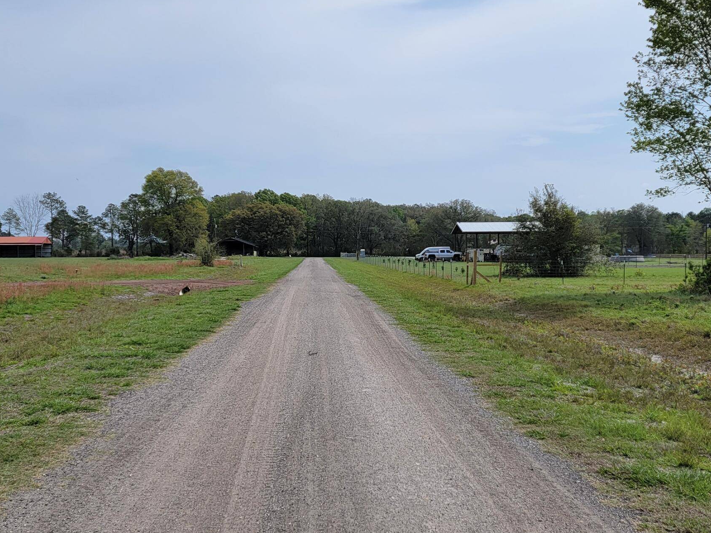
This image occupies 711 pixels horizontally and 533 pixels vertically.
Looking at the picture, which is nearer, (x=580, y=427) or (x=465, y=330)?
(x=580, y=427)

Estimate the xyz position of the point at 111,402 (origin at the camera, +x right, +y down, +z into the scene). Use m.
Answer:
(-2.97, 1.65, 6.76)

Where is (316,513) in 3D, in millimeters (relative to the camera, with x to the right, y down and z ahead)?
(-273, 1653, 3847)

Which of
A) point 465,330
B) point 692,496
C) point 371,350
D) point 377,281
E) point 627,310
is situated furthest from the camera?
point 377,281

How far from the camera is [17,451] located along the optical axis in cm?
491

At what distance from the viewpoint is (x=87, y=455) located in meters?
4.87

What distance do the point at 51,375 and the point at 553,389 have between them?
280 inches

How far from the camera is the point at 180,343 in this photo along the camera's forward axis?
36.1ft

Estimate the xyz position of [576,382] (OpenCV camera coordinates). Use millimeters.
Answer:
(3143, 1671, 8539)

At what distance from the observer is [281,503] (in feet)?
13.1

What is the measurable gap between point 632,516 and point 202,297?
19.2 meters

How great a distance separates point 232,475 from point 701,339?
437 inches

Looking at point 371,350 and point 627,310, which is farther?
point 627,310

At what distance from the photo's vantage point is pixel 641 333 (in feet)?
44.4

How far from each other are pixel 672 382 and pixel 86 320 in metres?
13.1

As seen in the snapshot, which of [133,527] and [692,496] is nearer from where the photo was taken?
[133,527]

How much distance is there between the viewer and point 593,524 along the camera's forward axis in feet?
12.8

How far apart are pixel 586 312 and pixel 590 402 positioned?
33.8ft

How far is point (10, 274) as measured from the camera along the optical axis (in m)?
35.9

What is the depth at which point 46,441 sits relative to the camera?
17.1ft

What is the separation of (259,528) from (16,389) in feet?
17.6

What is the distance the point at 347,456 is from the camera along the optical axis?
16.3 feet

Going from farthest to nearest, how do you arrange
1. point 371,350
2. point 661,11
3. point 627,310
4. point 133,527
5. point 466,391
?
point 661,11 → point 627,310 → point 371,350 → point 466,391 → point 133,527
